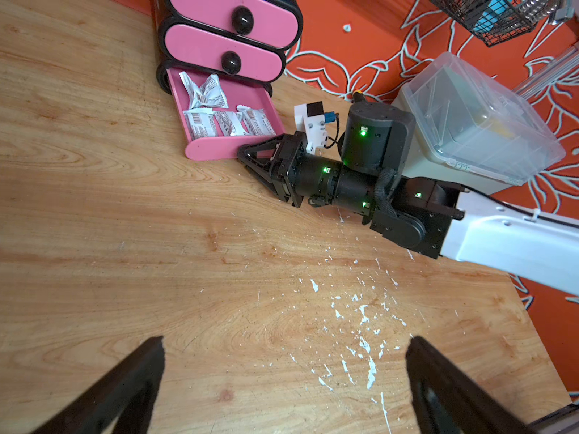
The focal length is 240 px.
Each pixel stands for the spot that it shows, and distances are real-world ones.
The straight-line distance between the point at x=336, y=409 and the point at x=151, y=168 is 38 cm.
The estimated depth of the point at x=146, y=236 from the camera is 29 cm.
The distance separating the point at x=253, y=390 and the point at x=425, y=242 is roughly 25 cm.
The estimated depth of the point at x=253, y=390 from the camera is 28 cm.
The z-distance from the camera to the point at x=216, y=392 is 26 cm.
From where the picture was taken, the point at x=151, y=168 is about 33 cm away.
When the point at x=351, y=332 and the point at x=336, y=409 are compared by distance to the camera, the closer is the point at x=336, y=409.
